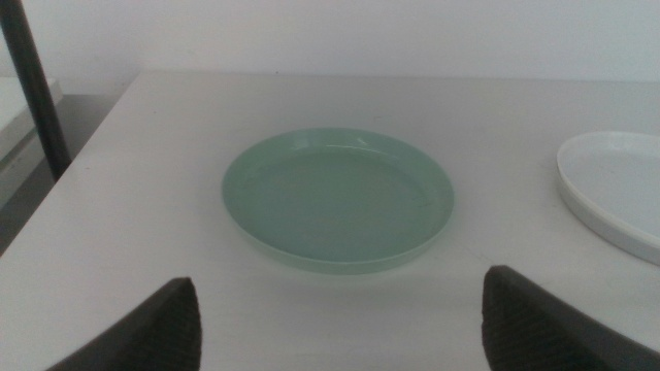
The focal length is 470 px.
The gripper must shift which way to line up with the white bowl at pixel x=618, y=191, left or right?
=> right
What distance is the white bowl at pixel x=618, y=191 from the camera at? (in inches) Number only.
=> 15.9
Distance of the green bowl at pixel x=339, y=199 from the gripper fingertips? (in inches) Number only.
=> 10.3
